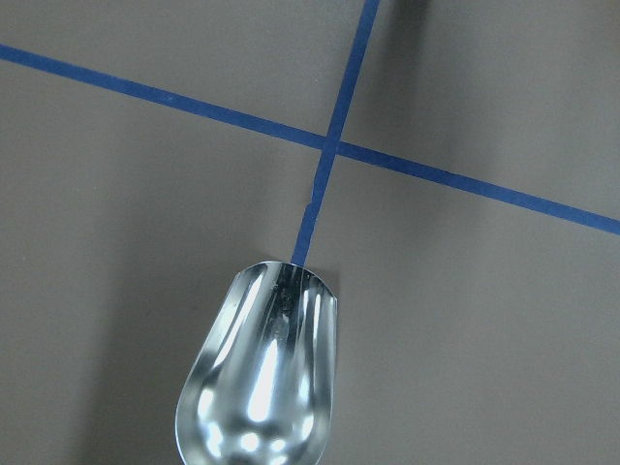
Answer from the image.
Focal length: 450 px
Question: Need depth of the surface at [379, 51] from the camera. In centimetres, please. Round it. Number only.
Answer: 32

Question: Determine the distance from the surface at [602, 232] to the surface at [260, 47]. In centimetres, please. Round it. Number only.
Answer: 28

Question: Checking: how far is the surface at [379, 51] from the surface at [317, 374] in centimetres? Round it. Number only.
Answer: 23

Question: the surface at [602, 232] further than 68 cm from cam
Answer: no

Question: Tell me how far it is between the surface at [112, 341] and the surface at [468, 380]. In centimetres, please. Round it. Number only.
Answer: 25

